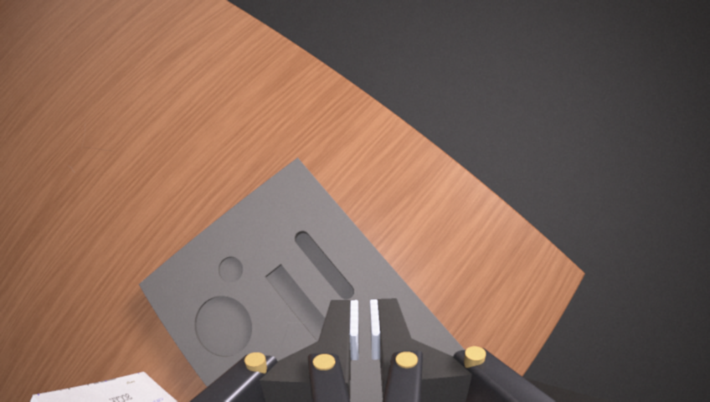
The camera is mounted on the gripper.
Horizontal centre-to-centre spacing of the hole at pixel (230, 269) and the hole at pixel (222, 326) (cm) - 4.0 centimetres
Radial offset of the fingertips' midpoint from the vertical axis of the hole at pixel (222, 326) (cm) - 8.9 centimetres
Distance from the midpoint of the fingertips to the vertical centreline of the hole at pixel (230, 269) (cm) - 8.8 centimetres
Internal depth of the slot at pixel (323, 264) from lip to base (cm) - 0.9 centimetres
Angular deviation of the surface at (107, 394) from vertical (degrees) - 0 deg
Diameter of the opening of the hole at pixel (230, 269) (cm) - 1.8 centimetres
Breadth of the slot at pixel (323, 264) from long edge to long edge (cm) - 1.1 centimetres
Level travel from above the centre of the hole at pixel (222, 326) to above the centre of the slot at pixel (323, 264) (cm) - 8.3 centimetres
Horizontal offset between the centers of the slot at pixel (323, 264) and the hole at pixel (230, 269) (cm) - 6.6 centimetres
